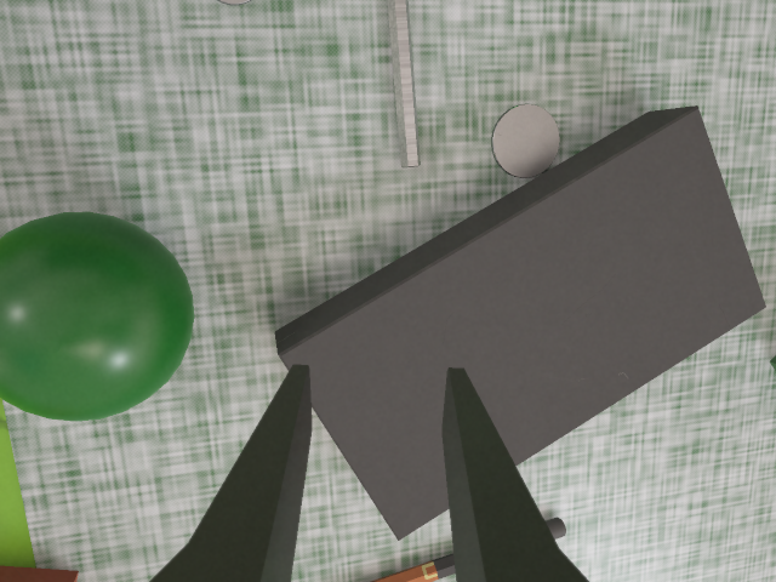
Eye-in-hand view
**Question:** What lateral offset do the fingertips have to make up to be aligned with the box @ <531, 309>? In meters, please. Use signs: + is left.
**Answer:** -0.049

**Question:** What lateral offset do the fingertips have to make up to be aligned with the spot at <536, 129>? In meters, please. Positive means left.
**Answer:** -0.054

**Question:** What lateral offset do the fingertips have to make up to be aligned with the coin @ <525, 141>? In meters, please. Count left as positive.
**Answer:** -0.050

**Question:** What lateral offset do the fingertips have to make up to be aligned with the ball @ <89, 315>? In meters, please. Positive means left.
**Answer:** 0.068

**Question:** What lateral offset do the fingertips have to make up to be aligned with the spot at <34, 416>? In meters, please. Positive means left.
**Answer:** 0.113

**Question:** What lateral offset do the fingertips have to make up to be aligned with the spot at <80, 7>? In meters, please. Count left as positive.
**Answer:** 0.087

